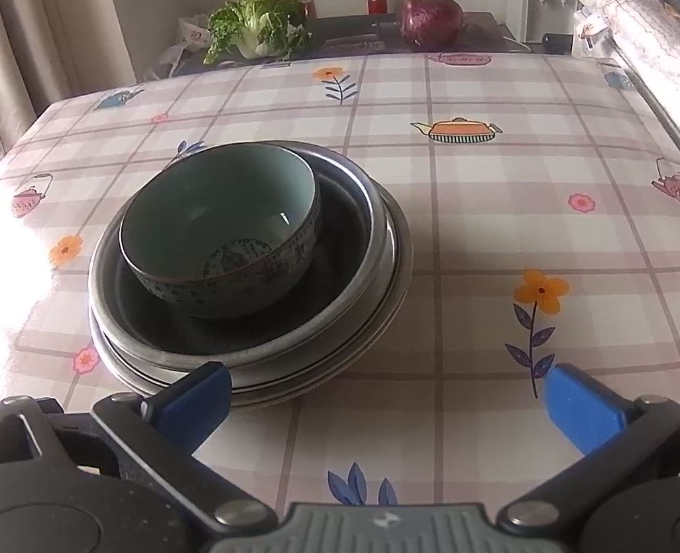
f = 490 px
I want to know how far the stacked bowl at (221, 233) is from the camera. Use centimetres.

The depth is 30.6 centimetres.

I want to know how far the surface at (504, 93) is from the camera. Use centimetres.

The depth is 46.3 centimetres.

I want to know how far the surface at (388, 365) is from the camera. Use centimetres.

The depth is 26.2 centimetres.

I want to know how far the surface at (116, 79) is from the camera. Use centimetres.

The depth is 167.5 centimetres.

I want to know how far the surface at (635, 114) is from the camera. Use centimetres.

The depth is 41.9 centimetres.

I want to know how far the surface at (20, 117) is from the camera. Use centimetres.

The depth is 139.2 centimetres.

